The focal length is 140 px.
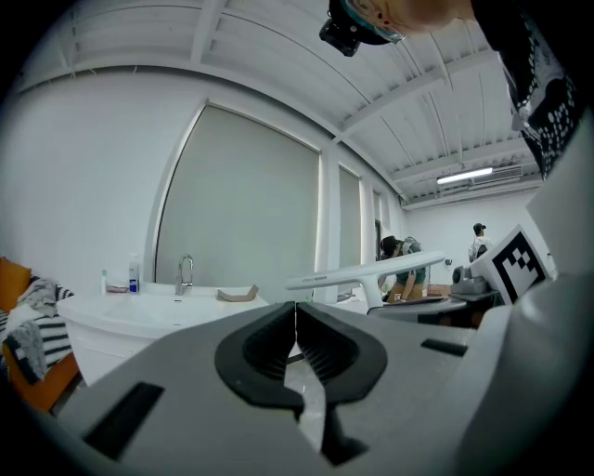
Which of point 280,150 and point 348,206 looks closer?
point 280,150

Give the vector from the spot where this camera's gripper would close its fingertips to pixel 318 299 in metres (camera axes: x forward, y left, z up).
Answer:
(1.353, -0.232, -0.657)

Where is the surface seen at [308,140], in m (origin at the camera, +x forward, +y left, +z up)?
(1.663, -0.153, 1.271)

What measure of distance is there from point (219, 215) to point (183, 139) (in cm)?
72.1

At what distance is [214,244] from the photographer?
1028 mm

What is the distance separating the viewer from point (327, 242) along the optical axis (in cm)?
153.6

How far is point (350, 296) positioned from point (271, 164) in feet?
6.90

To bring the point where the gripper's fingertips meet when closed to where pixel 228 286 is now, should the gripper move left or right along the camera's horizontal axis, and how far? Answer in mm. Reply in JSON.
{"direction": "left", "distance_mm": 576}

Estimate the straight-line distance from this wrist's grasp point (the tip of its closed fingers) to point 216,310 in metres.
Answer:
0.76

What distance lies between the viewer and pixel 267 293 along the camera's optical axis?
1259 millimetres

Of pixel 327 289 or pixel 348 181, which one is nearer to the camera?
pixel 327 289

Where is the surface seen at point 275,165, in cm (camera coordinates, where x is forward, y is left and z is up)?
(141.1, 23.7, 75.4)

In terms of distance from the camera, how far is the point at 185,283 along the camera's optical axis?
693 millimetres

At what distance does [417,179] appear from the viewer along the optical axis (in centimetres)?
252.9

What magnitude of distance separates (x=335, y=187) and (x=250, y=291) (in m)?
1.52

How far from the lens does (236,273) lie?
43.59 inches

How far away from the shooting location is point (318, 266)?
1.55 meters

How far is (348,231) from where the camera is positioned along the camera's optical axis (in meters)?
2.04

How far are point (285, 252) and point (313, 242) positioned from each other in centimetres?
39.3

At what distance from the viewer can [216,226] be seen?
3.435 feet

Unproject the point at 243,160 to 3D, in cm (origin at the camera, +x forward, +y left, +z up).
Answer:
(120.8, 51.5, 72.7)

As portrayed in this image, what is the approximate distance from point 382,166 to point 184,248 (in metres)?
3.33

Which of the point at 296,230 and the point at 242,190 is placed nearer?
the point at 242,190

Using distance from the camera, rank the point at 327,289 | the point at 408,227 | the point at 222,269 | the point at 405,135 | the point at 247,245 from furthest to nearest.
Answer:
the point at 408,227 → the point at 405,135 → the point at 327,289 → the point at 247,245 → the point at 222,269

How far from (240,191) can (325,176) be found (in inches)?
42.90

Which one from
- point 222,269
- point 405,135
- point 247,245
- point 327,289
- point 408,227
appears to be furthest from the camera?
point 408,227

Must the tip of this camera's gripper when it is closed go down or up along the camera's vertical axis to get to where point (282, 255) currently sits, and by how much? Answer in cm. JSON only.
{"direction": "down", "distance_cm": 14.0}
